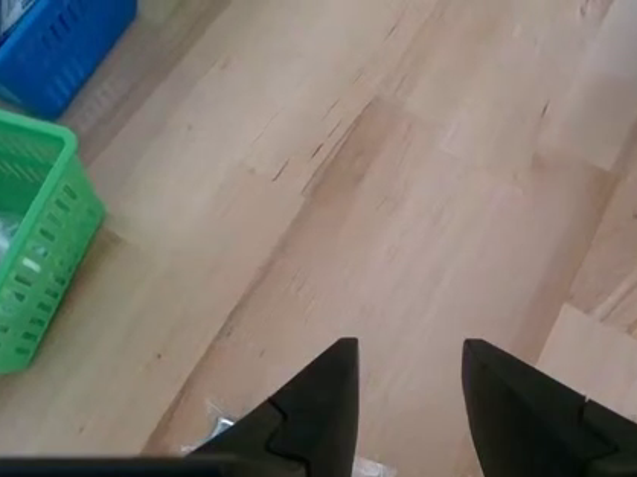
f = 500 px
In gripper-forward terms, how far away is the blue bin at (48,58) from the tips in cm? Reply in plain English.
Measured along the approach axis, the fingertips are short of the blue bin at (48,58) by 16.9 centimetres.
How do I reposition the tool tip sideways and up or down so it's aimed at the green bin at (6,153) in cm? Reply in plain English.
In the wrist camera view, aligning the jaws with the green bin at (6,153) takes a move of 17.5 centimetres to the left and 3.3 centimetres up.
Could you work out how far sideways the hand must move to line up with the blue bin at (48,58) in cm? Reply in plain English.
The left/right displacement of the blue bin at (48,58) relative to the tool tip is 17.1 centimetres to the left.
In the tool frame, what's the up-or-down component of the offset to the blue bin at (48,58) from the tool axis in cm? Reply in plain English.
To line the gripper up with the blue bin at (48,58) in its own frame, it must move 7.6 centimetres up.
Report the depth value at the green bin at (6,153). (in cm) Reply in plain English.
The scene depth at the green bin at (6,153) is 22.2 centimetres.
